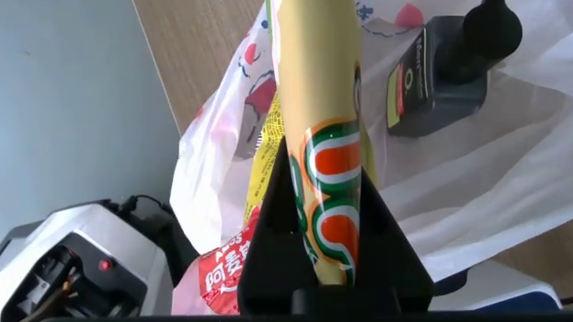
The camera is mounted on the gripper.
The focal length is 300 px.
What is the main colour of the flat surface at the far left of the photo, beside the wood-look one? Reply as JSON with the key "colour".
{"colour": "grey"}
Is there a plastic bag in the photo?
Yes, there is a white plastic bag with printed designs on it.
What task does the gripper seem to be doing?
It seems to be picking up or placing a tall, patterned item among things on a plastic bag.
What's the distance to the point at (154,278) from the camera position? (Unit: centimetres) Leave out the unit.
80.0
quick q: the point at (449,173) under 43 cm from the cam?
Yes
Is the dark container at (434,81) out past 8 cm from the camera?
Yes
